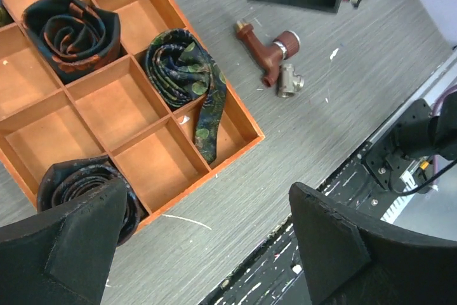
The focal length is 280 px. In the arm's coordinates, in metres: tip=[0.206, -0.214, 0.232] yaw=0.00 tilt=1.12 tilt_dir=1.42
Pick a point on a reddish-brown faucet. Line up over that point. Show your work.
Reddish-brown faucet: pixel (269, 55)
Going straight down, the gripper lands at: (158, 203)
Gap right in the image ≈ 0.149 m
Gap up in the image ≈ 0.214 m
Image right, in the arm's axes = (cos(yaw), sin(yaw)) = (cos(0.00), sin(0.00)) = (1.000, 0.000)
Image up, in the arm's axes = (-sin(yaw), cos(yaw)) = (0.000, 1.000)
Move = gap right * image right + gap up * image up = 0.149 * (1.000, 0.000) + 0.214 * (0.000, 1.000) = (0.149, 0.214) m
Goal = tip + move = (0.206, -0.214) + (0.149, 0.214) = (0.355, 0.000) m
Length of the move = sqrt(0.149^2 + 0.214^2) = 0.261 m
Lined up already (within 0.02 m)? 0.261 >= 0.02, so no
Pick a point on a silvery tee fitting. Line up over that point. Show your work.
Silvery tee fitting: pixel (292, 81)
Going straight down, the gripper lands at: (158, 203)
Gap right in the image ≈ 0.187 m
Gap up in the image ≈ 0.181 m
Image right, in the arm's axes = (cos(yaw), sin(yaw)) = (cos(0.00), sin(0.00)) = (1.000, 0.000)
Image up, in the arm's axes = (-sin(yaw), cos(yaw)) = (0.000, 1.000)
Move = gap right * image right + gap up * image up = 0.187 * (1.000, 0.000) + 0.181 * (0.000, 1.000) = (0.187, 0.181) m
Goal = tip + move = (0.206, -0.214) + (0.187, 0.181) = (0.393, -0.033) m
Length of the move = sqrt(0.187^2 + 0.181^2) = 0.260 m
Lined up already (within 0.02 m)? 0.260 >= 0.02, so no
